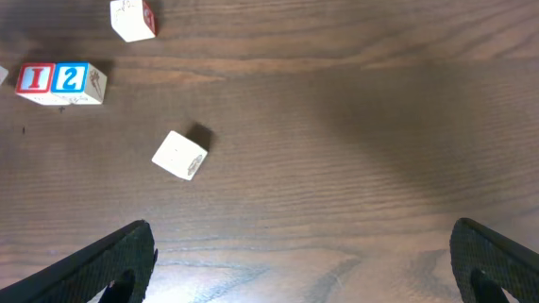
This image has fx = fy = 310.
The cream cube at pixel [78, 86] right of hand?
No.
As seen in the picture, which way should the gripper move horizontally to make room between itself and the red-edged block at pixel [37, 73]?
right
